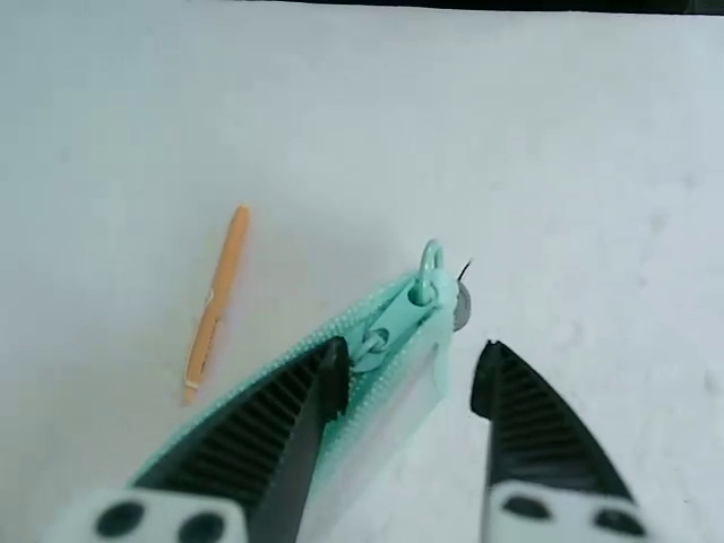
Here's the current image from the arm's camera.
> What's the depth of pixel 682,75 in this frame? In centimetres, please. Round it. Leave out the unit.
33
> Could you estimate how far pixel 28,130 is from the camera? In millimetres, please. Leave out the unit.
410
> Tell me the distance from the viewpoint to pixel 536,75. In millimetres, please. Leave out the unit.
347
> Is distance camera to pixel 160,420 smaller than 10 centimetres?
no
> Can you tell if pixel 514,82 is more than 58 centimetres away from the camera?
no
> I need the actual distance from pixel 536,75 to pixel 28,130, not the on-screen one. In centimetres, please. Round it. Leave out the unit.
39
